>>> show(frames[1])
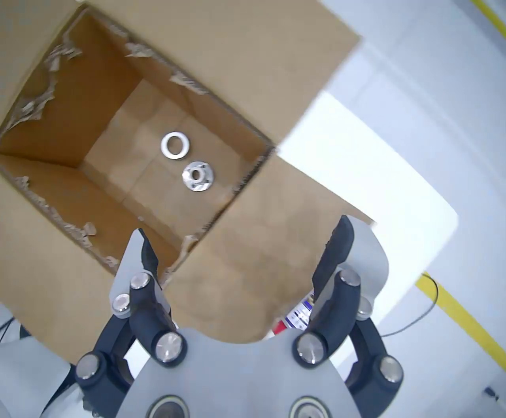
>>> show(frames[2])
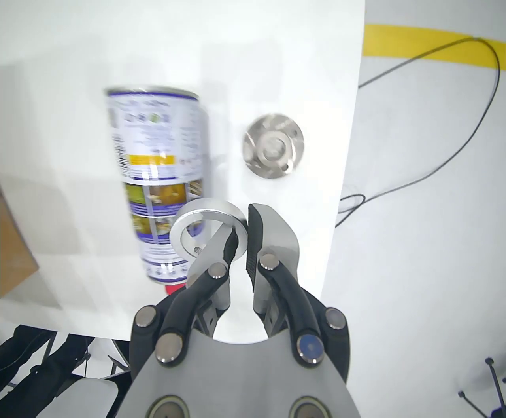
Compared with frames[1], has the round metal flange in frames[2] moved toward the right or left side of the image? right
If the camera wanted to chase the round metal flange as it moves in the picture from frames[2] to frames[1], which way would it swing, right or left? left
